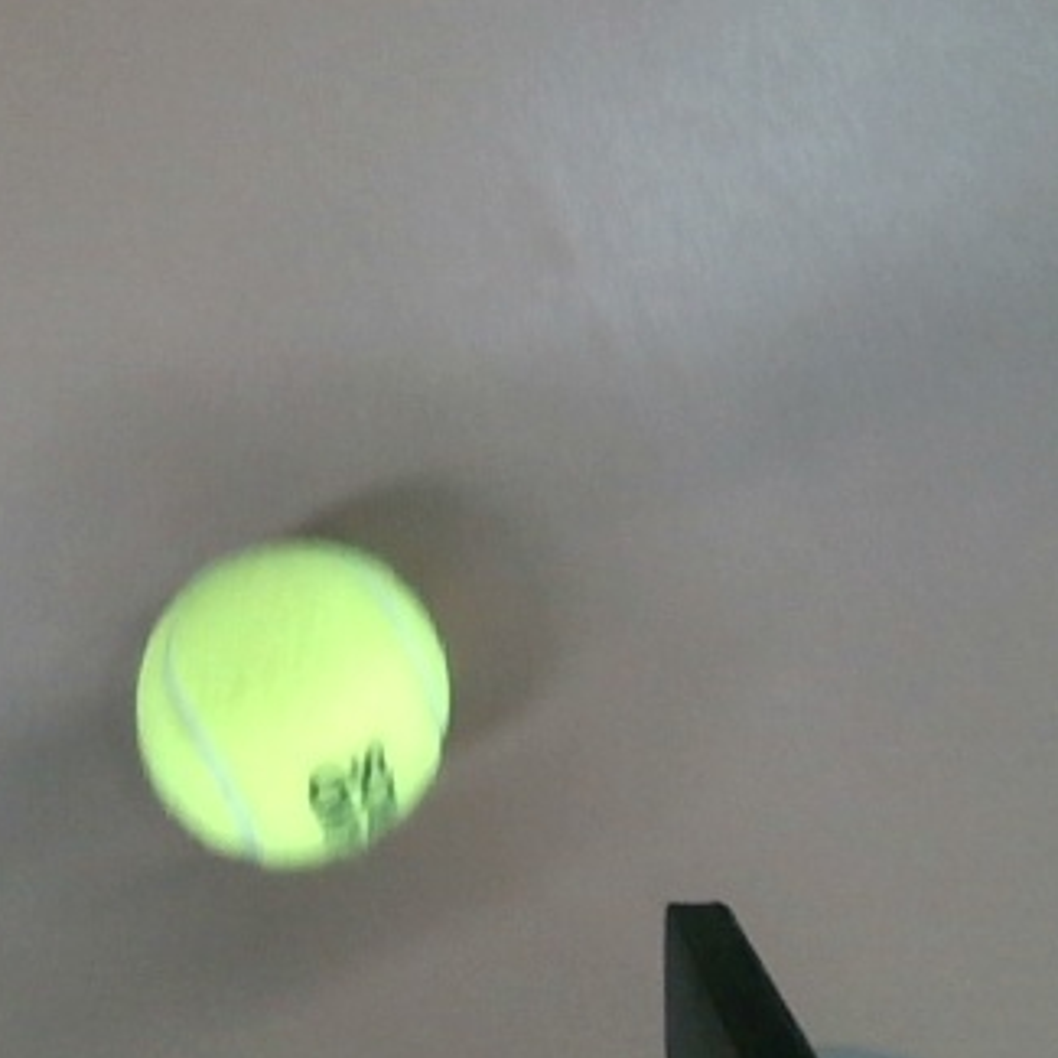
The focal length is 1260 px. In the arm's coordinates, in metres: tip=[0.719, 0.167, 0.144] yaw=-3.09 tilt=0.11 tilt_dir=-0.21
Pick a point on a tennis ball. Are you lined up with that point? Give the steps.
Tennis ball: pixel (294, 678)
Spot straight below the gripper: (367, 734)
Error right in the picture ≈ -0.014 m
Error up in the picture ≈ 0.012 m
Picture right, in the arm's axes = (cos(yaw), sin(yaw)) = (cos(-3.09), sin(-3.09)) = (-0.999, -0.052)
Picture up, in the arm's axes = (-sin(yaw), cos(yaw)) = (0.052, -0.999)
Move = error right × picture right + error up × picture up = -0.014 × (-0.999, -0.052) + 0.012 × (0.052, -0.999) = (0.015, -0.011) m
New position = tip + move = (0.719, 0.167) + (0.015, -0.011) = (0.734, 0.156) m
Length of the move = √(0.015² + (-0.011)²) = 0.019 m
Lined up (within 0.02 m)? 0.019 < 0.02, so yes
